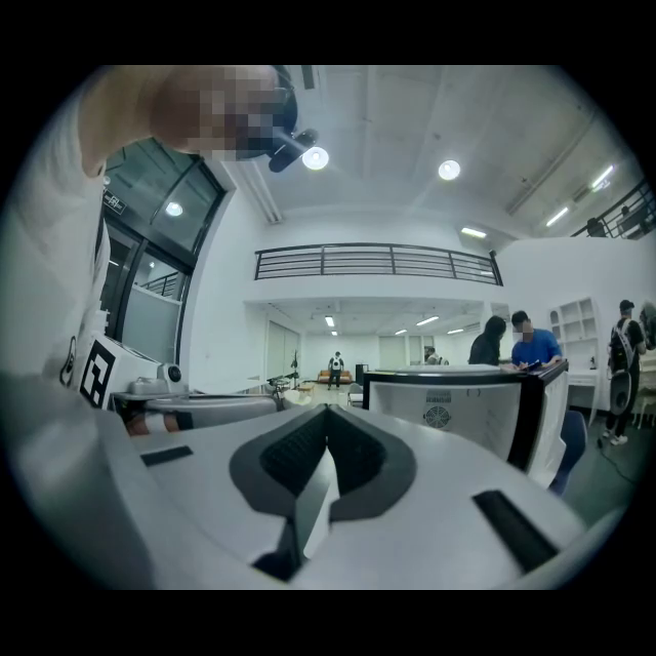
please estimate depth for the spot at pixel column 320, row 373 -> Somewhere near 24.4 feet.
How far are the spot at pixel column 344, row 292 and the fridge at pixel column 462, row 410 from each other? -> Roughly 8.9 feet.
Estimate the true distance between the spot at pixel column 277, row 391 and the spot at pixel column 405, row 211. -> About 20.0 feet, straight-line.
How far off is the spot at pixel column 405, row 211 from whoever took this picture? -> It's about 11.0 feet away.
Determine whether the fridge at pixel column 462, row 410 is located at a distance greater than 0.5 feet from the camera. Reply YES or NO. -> YES
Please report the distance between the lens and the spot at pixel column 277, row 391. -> I'd estimate 13.2 feet.
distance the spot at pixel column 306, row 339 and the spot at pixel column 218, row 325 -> 17.7 feet
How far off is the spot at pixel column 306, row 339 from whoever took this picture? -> It's roughly 25.2 feet from the lens.
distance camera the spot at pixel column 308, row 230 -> Around 11.5 feet.
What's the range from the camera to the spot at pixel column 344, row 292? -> 9.5 feet or so.
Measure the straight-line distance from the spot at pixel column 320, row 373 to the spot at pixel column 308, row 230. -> About 20.0 feet.
